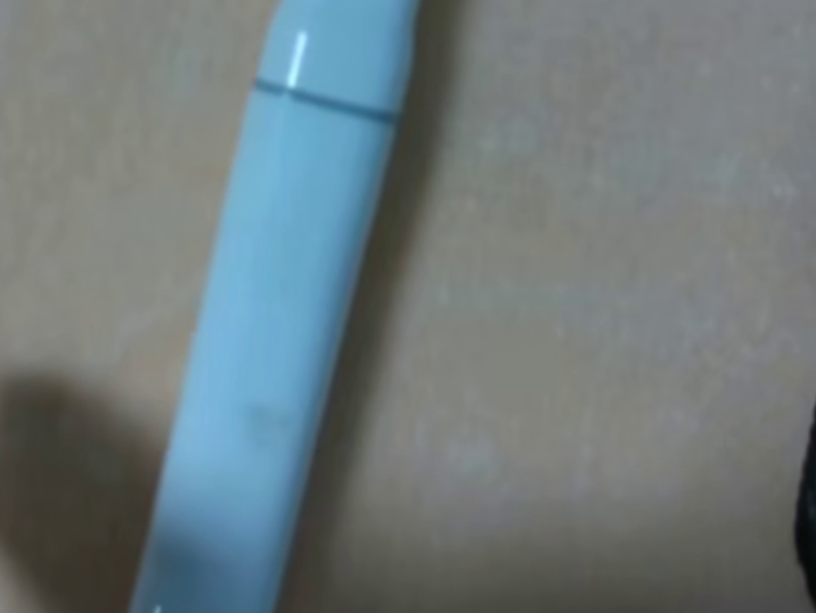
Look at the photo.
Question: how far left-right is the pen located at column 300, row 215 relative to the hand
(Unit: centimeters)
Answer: 0.6 left

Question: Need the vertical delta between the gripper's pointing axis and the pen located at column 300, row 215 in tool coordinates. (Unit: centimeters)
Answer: 2.8 up

